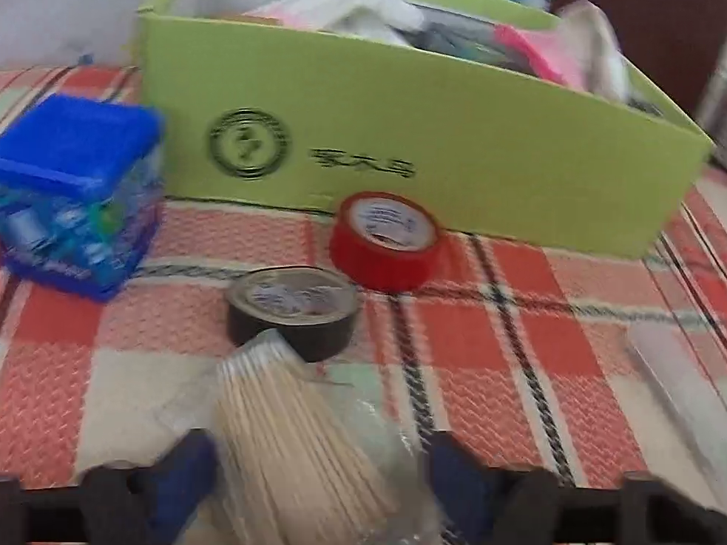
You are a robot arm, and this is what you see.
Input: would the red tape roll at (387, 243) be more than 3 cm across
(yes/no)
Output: yes
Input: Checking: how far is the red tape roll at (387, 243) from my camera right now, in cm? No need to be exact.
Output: 22 cm
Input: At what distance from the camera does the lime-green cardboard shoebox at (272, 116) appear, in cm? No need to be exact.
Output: 21 cm
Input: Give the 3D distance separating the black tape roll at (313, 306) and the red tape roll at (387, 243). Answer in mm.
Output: 49 mm
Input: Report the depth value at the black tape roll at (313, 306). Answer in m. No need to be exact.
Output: 0.19 m
